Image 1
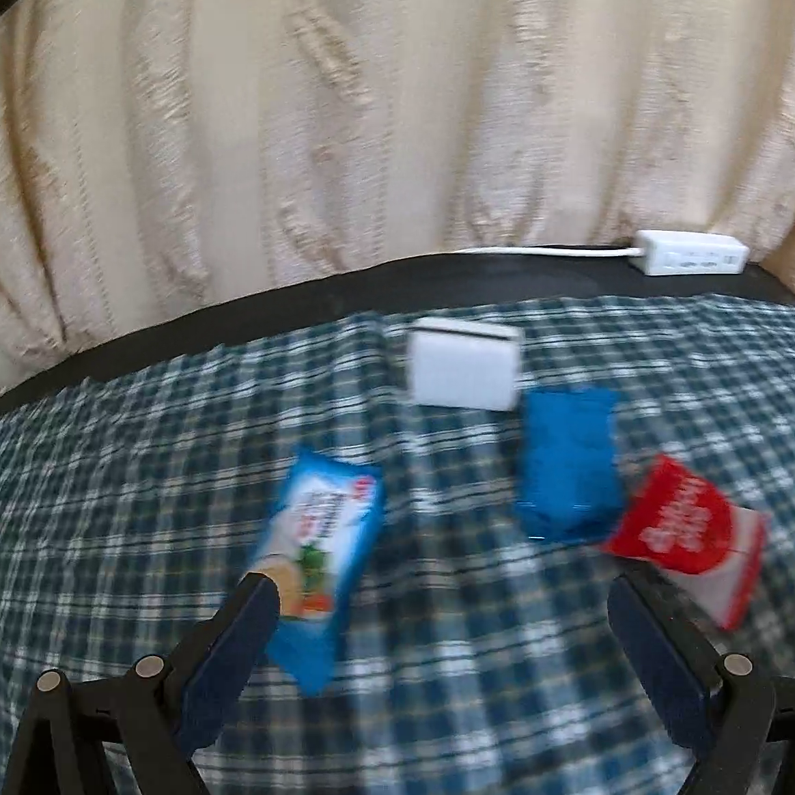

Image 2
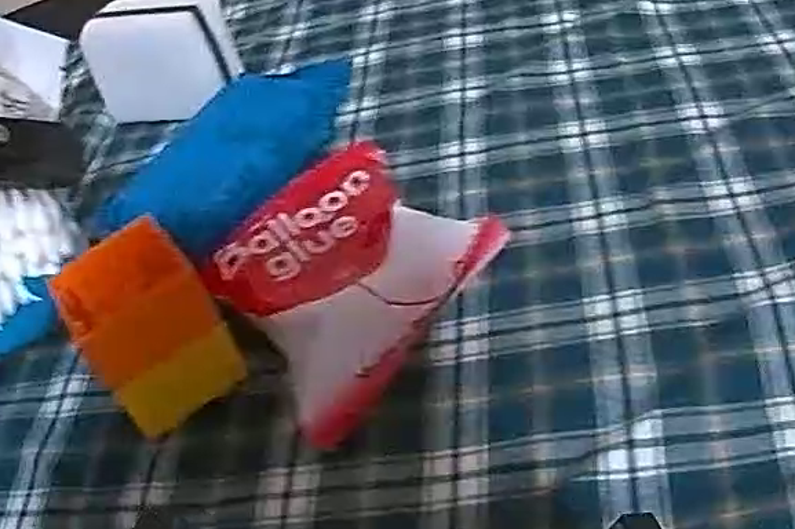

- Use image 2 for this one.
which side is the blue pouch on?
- left
